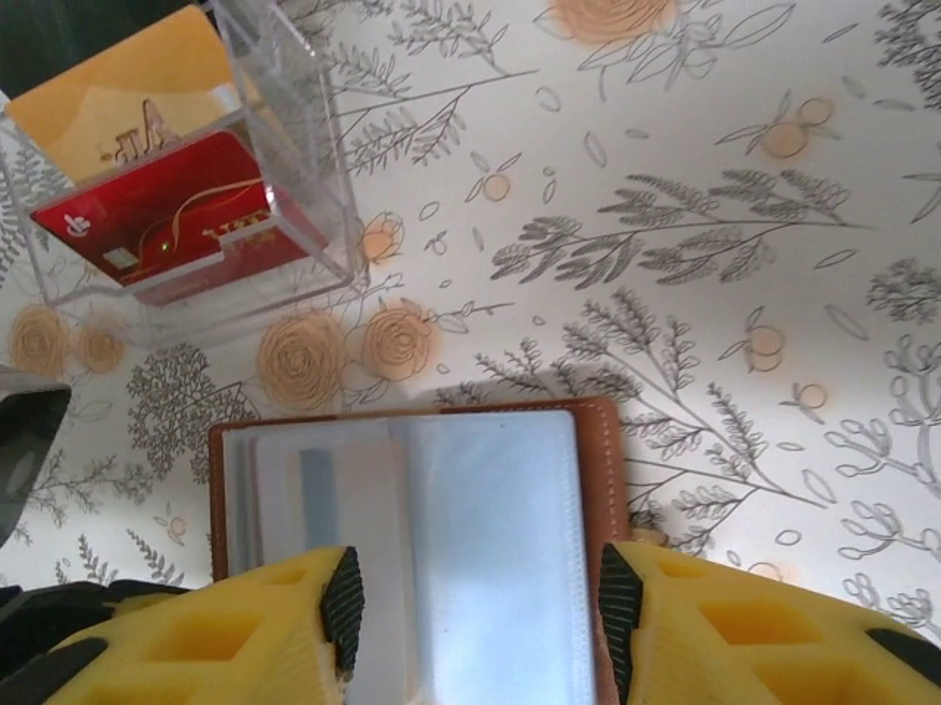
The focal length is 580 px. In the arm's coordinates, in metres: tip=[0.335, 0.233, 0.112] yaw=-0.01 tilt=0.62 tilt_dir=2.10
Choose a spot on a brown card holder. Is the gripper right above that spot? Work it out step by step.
Brown card holder: pixel (596, 417)
Spot straight below the gripper: (576, 490)
Gap right in the picture ≈ 0.006 m
Gap up in the picture ≈ 0.022 m
Picture right, in the arm's axes = (cos(yaw), sin(yaw)) = (cos(-0.01), sin(-0.01)) = (1.000, -0.010)
Picture up, in the arm's axes = (-sin(yaw), cos(yaw)) = (0.010, 1.000)
Move = gap right × picture right + gap up × picture up = 0.006 × (1.000, -0.010) + 0.022 × (0.010, 1.000) = (0.006, 0.022) m
New position = tip + move = (0.335, 0.233) + (0.006, 0.022) = (0.341, 0.255) m
Distance to move = √(0.006² + 0.022²) = 0.023 m
Lined up (within 0.02 m)? 0.023 ≥ 0.02, so no
